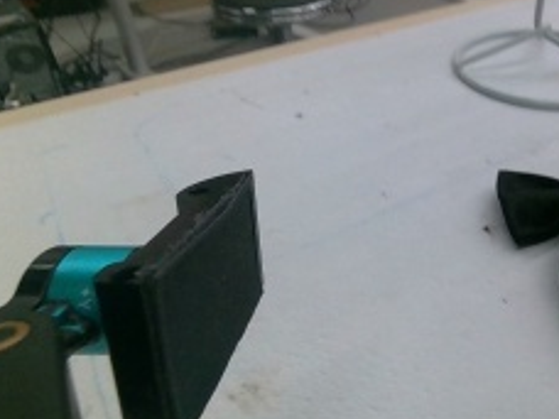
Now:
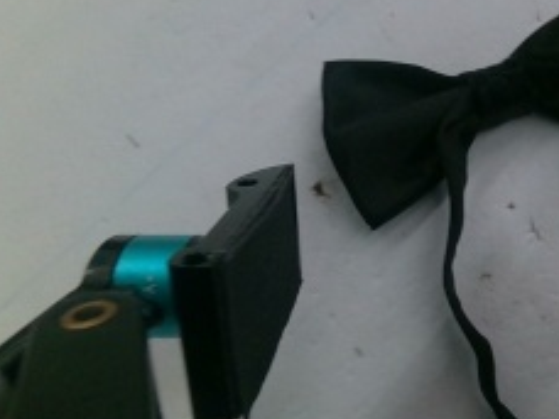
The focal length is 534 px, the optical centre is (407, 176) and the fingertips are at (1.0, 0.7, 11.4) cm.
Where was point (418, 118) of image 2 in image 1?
[550, 196]
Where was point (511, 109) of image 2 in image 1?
out of view
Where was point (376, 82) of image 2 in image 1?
[529, 179]
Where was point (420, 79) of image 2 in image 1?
[553, 182]
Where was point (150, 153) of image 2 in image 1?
[392, 201]
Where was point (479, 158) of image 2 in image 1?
out of view
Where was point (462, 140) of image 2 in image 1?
out of view
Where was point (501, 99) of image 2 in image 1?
out of view
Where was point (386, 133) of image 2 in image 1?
[533, 198]
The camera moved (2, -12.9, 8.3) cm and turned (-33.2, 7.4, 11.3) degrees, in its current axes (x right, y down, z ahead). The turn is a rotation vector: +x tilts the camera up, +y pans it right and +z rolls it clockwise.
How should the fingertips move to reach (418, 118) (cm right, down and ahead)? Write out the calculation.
Same point in image 1: (550, 196)
Lens distortion: small
Corrected for the turn = (550, 196) rotated by (33.2, -7.4, -11.3) degrees = (462, -168)
Shift in y = -168 - 118 = -286 px
Pixels from centre = -168 - 176 = -344 px
Depth = (focal length * move down - pixels from centre * move ahead) / shift = (534 * (-12.9) - (-344) * 8.3) / (-286) = (-6888.6 - (-2855.2)) / (-286) = -4033.4 / (-286) = 14.1 cm
Right of the camera = (x - centre x) * depth / focal length = (418 - 407) * 14.1 / 534 = 0.3 cm
Down from the camera = (y - centre y) * depth / focal length = (118 - 176) * 14.1 / 534 = -1.5 cm
From the fingertips = (right, down, depth) - fingertips = (0.3, -1.5, 14.1) - (1.0, 0.7, 11.4) = (-0.7, -2.2, 2.7) cm
Would the fingertips close on that exact spot? no
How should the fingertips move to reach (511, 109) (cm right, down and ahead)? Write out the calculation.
Same point in image 1: out of view, so can't triangulate
Depth by eye ≈ 14.6 cm
Right of the camera = (x - centre x) * depth / focal length = (511 - 407) * 14.6 / 534 = 2.8 cm
Down from the camera = (y - centre y) * depth / focal length = (109 - 176) * 14.6 / 534 = -1.8 cm
From the fingertips = (right, down, depth) - fingertips = (2.8, -1.8, 14.6) - (1.0, 0.7, 11.4) = (1.8, -2.5, 3.2) cm
Would the fingertips close on that exact spot? no
